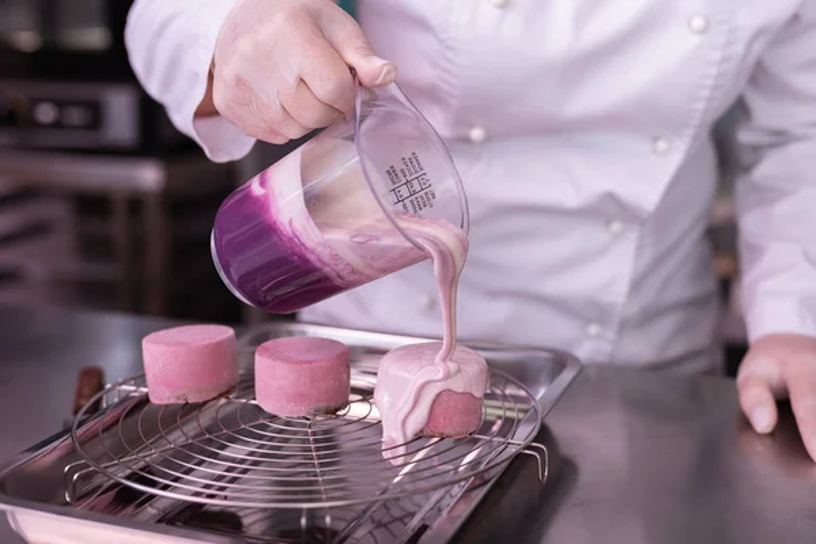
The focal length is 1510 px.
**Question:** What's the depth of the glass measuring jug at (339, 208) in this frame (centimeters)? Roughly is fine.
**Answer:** 93 centimeters

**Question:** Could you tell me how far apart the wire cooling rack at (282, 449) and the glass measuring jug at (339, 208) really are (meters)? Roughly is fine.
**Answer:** 0.18 meters

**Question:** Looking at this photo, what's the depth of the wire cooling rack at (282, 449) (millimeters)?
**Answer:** 1017 millimeters

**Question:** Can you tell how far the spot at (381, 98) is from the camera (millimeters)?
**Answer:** 960 millimeters

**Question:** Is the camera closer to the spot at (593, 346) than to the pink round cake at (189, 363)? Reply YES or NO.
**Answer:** NO

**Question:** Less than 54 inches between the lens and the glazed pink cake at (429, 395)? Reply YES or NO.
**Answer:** YES

